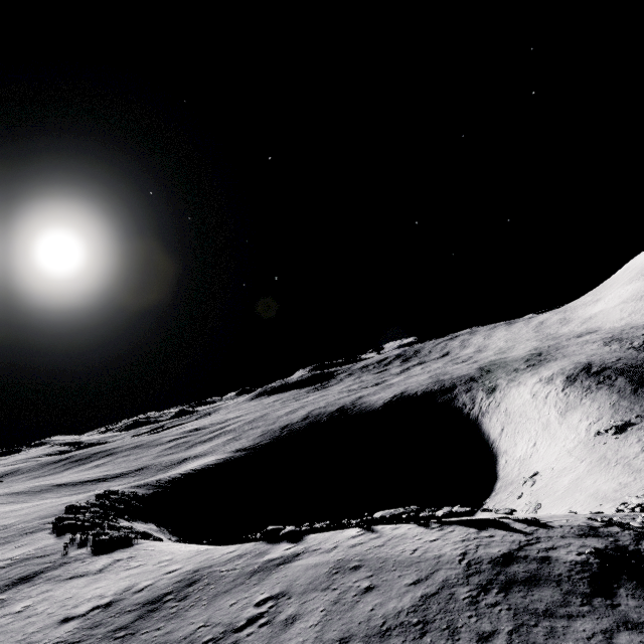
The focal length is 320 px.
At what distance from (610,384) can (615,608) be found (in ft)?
210

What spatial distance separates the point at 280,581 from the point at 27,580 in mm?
20219

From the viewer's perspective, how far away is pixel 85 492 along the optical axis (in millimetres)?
78562

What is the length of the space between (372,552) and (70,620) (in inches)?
580

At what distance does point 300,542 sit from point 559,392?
6680 cm

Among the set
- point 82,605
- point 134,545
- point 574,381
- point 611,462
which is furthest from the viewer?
point 574,381

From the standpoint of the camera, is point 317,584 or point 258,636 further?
point 317,584

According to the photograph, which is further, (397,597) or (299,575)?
(299,575)

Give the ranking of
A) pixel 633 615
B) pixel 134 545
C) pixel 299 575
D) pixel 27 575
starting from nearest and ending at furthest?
pixel 633 615 < pixel 299 575 < pixel 27 575 < pixel 134 545

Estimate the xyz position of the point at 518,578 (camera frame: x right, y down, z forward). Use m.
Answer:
(7.08, 9.21, 11.59)

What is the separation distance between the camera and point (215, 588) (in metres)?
14.9

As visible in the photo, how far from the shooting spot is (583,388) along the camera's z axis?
6072 centimetres

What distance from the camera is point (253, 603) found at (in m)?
13.1

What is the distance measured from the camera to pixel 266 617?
39.8 feet

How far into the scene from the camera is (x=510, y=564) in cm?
1237

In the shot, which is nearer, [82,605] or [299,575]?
[299,575]

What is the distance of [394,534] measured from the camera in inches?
647

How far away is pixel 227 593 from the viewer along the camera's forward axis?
14266mm

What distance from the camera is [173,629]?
12781mm

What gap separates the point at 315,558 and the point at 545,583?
9.32 metres

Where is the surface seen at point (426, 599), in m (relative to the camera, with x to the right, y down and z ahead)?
(3.65, 9.72, 11.29)

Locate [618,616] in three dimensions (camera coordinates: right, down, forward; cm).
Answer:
(888, 882, 965)

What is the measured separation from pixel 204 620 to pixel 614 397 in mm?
68119
